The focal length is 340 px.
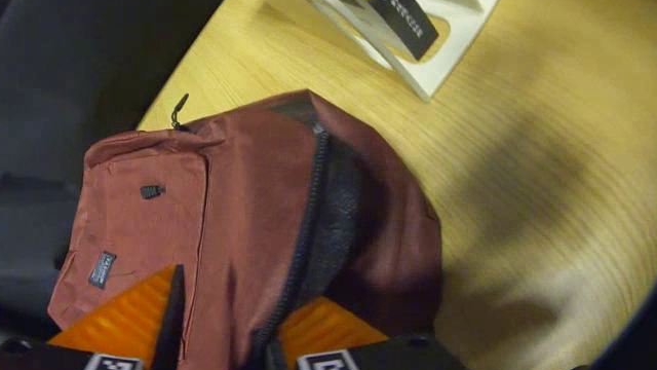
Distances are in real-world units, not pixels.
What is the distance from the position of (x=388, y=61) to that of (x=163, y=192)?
23.1cm

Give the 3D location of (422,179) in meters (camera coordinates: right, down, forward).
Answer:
(0.065, -0.002, 0.219)

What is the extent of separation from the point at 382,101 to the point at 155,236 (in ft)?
0.80

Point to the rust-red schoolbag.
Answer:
(205, 222)

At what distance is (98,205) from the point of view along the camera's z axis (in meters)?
0.33

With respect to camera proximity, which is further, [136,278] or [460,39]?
[136,278]

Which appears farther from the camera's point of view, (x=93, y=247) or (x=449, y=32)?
(x=93, y=247)

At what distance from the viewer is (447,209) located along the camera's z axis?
205mm

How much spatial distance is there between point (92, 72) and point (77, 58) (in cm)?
4.1

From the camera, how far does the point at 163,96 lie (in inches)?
19.52

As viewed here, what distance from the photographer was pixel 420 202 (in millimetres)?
191

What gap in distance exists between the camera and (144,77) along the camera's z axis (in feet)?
1.53

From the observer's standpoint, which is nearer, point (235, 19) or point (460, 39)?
point (460, 39)

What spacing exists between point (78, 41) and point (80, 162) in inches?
11.44

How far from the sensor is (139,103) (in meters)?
0.50

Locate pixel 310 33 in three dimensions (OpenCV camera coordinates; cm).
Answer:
(-0.9, -17.9, 31.7)

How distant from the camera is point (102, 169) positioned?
0.32 metres

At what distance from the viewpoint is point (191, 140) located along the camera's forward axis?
0.27 meters
